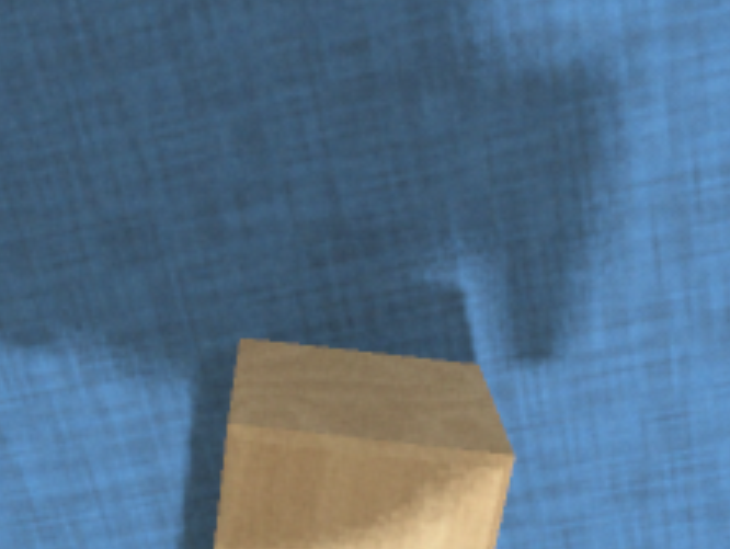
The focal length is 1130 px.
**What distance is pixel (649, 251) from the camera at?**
That's 0.175 m.

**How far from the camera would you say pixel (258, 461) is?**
Its depth is about 0.144 m.

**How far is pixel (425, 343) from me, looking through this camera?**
It's 0.177 m away.

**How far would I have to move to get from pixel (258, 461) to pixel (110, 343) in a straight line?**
About 0.043 m apart.

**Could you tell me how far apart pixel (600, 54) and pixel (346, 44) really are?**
About 0.036 m.

